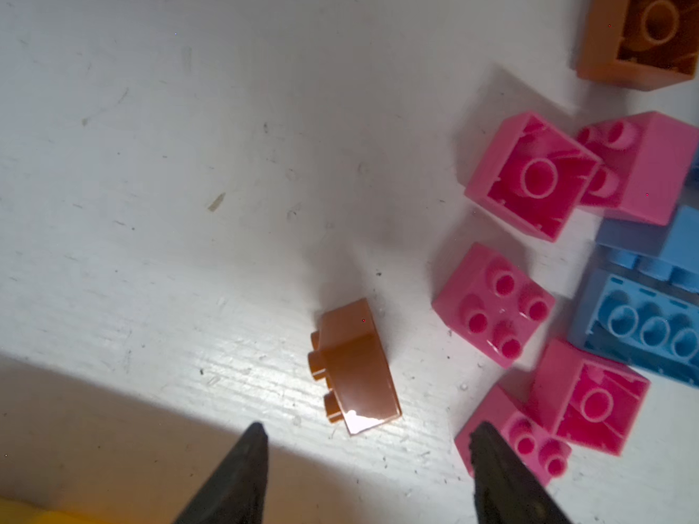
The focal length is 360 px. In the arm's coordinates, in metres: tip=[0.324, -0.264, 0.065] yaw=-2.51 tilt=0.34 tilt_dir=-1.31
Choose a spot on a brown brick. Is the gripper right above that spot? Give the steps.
Brown brick: at (357, 366)
Spot straight below the gripper: (355, 391)
Gap right in the image ≈ 0.000 m
Gap up in the image ≈ 0.009 m
Image right, in the arm's axes = (cos(yaw), sin(yaw)) = (cos(-2.51), sin(-2.51)) = (-0.807, -0.590)
Image up, in the arm's axes = (-sin(yaw), cos(yaw)) = (0.590, -0.807)
Move = gap right × image right + gap up × image up = 0.000 × (-0.807, -0.590) + 0.009 × (0.590, -0.807) = (0.005, -0.007) m
Target = tip + move = (0.324, -0.264) + (0.005, -0.007) = (0.329, -0.271) m
Distance to move = √(0.005² + (-0.007)²) = 0.009 m
Lined up (within 0.02 m)? 0.009 < 0.02, so yes
